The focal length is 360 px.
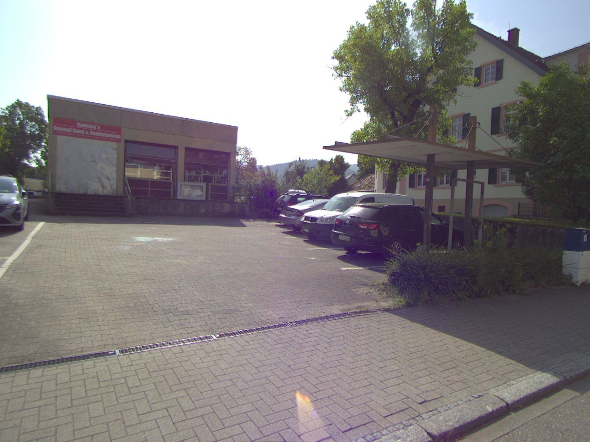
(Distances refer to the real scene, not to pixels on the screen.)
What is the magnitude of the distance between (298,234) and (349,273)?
5837 millimetres

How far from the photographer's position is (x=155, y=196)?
1776 centimetres

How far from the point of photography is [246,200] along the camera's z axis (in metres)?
20.5

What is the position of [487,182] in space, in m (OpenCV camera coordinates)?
(12.57, -2.39, 24.54)

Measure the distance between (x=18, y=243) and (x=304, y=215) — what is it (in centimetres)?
801

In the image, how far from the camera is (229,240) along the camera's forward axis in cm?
1033

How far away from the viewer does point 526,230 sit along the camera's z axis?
10.3 metres

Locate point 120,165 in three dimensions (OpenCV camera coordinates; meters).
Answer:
(-9.18, -2.77, 18.59)

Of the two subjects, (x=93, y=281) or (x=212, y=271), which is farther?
(x=212, y=271)

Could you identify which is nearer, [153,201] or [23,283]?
[23,283]

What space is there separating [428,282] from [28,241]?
842 cm

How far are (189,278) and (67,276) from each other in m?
1.90

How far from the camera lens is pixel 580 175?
10.4 meters

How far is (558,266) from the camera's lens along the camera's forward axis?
8.42 m

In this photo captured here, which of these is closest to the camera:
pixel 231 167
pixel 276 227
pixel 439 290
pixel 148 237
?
pixel 439 290

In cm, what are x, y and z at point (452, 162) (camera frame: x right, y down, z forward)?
(458, -165, 1089)

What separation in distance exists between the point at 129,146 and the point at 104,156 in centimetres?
484

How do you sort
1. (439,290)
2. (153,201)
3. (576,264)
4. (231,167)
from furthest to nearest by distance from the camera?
(231,167)
(153,201)
(576,264)
(439,290)

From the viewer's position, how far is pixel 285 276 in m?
6.58

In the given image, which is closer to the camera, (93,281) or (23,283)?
(23,283)

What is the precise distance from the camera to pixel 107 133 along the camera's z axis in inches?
716

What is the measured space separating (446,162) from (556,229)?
352 centimetres

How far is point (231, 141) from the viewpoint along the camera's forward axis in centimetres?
2199
